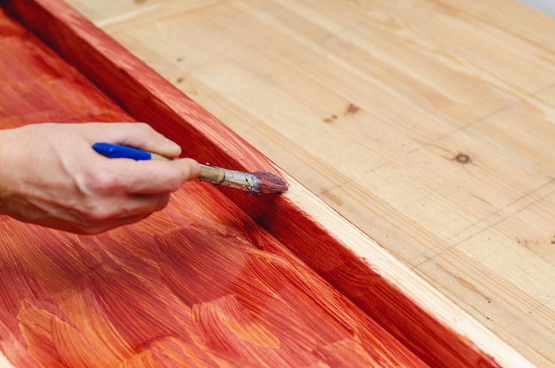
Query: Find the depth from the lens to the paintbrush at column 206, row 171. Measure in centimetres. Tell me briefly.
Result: About 91.6 centimetres.
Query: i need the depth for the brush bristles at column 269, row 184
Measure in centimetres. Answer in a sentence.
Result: The camera is 96.1 centimetres from the brush bristles at column 269, row 184.
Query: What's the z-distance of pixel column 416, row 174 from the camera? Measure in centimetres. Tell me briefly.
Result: 110.1 centimetres or so.
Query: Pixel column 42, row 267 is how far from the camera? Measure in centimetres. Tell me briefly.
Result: Roughly 95.7 centimetres from the viewpoint.
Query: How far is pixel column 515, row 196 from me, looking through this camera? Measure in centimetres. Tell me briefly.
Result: Around 107.5 centimetres.
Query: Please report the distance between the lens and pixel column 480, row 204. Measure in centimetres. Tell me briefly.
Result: Estimated at 106.2 centimetres.
